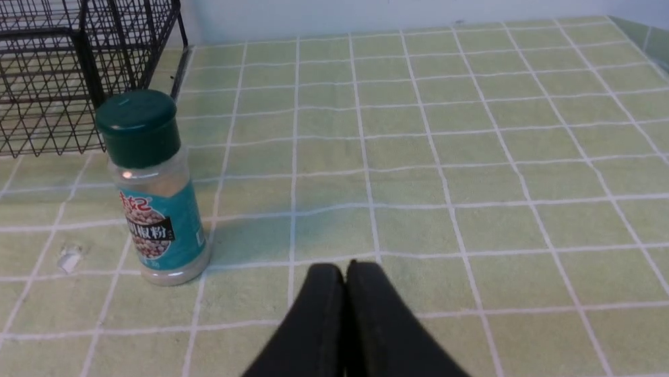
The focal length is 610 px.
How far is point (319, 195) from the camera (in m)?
0.387
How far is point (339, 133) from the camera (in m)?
0.446
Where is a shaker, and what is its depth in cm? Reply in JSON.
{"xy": [154, 187], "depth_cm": 29.6}
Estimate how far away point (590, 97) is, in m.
0.468
